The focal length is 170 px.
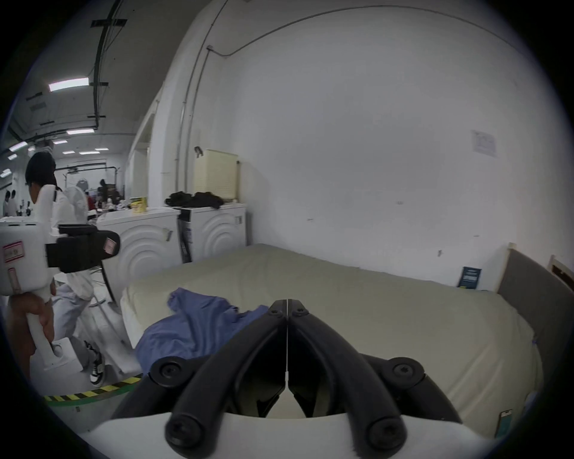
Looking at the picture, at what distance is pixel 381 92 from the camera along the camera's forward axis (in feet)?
2.727

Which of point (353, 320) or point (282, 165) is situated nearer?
point (353, 320)

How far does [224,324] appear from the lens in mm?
500

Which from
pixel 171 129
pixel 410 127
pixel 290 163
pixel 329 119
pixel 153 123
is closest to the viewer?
pixel 410 127

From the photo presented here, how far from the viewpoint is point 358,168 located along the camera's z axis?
105.6 centimetres

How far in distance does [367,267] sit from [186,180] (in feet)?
6.900

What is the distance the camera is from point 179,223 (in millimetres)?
1058

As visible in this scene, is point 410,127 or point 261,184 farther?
point 261,184

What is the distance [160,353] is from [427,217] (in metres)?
1.448

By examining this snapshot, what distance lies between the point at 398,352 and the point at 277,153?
154.1 cm

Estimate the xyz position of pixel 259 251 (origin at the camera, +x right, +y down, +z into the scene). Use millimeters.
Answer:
(-213, 162, 1267)

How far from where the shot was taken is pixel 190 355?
13.86 inches

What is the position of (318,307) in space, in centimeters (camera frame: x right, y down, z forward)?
(12.9, 31.7, 63.6)

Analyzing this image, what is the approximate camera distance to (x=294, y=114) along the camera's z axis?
123.7cm

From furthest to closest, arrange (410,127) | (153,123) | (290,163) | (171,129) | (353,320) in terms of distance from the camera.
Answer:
(153,123)
(171,129)
(290,163)
(410,127)
(353,320)

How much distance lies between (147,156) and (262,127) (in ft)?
7.931

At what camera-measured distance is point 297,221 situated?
1389 millimetres

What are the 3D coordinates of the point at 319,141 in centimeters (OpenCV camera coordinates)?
(24.5, -67.8, 117.3)

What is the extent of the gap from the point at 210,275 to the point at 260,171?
1.066 meters

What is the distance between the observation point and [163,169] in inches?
60.35

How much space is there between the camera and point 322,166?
1199 millimetres

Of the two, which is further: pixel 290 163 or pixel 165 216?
pixel 290 163

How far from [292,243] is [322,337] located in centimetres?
138.2
